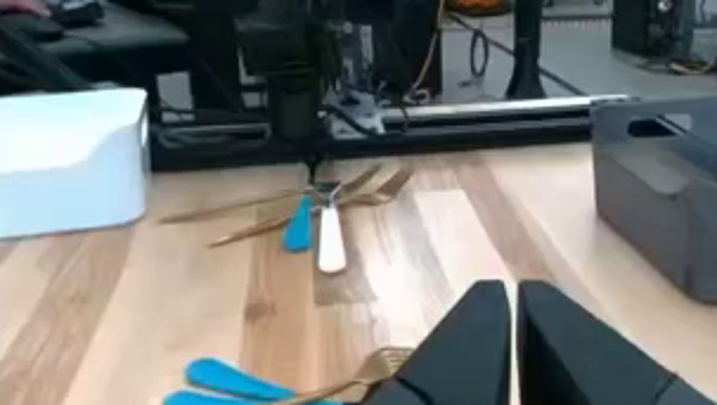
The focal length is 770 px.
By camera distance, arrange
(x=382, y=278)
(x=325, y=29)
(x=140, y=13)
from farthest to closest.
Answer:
(x=140, y=13) > (x=325, y=29) > (x=382, y=278)

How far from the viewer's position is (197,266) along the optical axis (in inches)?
21.83

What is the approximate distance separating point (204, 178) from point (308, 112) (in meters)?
0.12

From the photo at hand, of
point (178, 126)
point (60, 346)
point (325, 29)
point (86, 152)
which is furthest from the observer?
point (178, 126)

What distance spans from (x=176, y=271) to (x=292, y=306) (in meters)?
0.10

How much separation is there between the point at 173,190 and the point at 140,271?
162 millimetres

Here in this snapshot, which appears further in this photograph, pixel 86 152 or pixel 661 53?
pixel 661 53

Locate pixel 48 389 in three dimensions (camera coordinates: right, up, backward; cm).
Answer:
(-16.2, -9.8, -42.6)

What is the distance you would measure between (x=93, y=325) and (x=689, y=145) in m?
0.47

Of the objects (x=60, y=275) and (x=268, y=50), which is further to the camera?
(x=268, y=50)

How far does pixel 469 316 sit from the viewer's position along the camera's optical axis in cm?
9.1

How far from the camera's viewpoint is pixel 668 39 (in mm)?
4227

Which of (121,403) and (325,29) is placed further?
(325,29)

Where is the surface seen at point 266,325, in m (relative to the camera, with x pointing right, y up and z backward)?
(-0.054, -0.074, -0.474)

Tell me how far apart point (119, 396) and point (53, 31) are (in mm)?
818

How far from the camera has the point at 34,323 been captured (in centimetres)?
49.4

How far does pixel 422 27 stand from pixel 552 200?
18.4cm

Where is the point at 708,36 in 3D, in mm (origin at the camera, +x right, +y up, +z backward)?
(2101, 995, -4394)

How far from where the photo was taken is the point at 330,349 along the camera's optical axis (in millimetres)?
444

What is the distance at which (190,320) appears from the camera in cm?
48.4

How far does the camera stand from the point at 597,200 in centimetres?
59.7

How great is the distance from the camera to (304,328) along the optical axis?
46.8 centimetres

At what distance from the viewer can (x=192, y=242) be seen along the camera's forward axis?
59.5 centimetres
